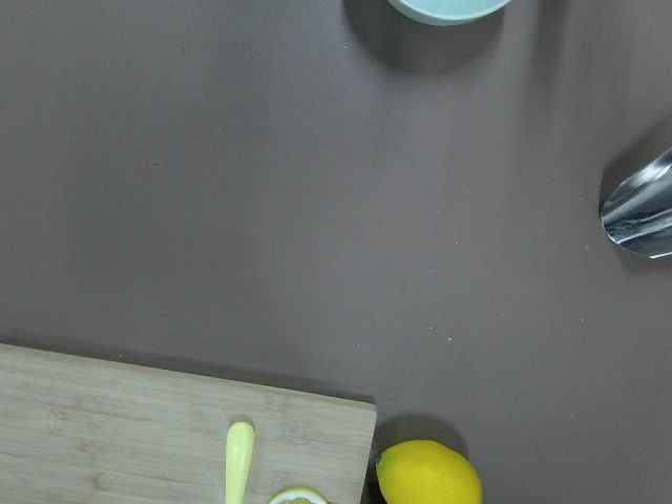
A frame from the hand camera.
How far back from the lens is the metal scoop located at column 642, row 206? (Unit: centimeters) About 41cm
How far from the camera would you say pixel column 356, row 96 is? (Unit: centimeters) About 40cm
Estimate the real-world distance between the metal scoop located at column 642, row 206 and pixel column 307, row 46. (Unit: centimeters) About 31cm
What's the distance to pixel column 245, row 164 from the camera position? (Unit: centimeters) About 40cm
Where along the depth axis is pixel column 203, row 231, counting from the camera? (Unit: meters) About 0.40m
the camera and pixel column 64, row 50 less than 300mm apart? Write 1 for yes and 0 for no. 0
